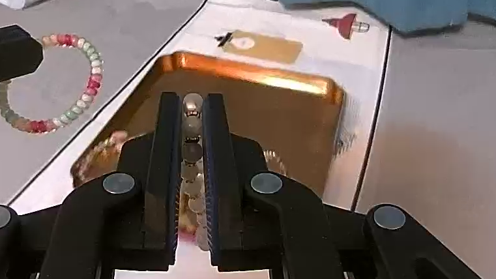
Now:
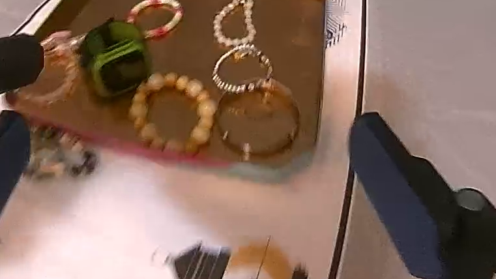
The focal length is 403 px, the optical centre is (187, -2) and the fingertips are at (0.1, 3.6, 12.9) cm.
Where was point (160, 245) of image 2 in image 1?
out of view
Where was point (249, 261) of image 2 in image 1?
out of view
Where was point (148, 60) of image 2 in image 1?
[189, 160]
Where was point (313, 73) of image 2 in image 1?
[319, 176]
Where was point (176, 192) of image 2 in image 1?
[200, 265]
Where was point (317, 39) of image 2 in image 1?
[328, 148]
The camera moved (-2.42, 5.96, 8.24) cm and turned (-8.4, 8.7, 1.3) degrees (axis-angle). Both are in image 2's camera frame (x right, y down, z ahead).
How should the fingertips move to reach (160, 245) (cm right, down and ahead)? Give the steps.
Match in image 1: out of view, so can't triangulate
Depth by eye ≈ 21.2 cm
Right of the camera ≈ -1.7 cm
Down from the camera ≈ 15.0 cm
Offset = (right, down, depth) − fingertips = (-1.7, 15.0, 21.2) − (0.1, 3.6, 12.9) = (-1.8, 11.4, 8.3) cm
Between the fingers? no
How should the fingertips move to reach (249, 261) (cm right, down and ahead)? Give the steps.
Match in image 1: out of view, so can't triangulate
Depth by eye ≈ 20.0 cm
Right of the camera ≈ 3.7 cm
Down from the camera ≈ 15.6 cm
Offset = (right, down, depth) − fingertips = (3.7, 15.6, 20.0) − (0.1, 3.6, 12.9) = (3.6, 12.0, 7.1) cm
Between the fingers? no
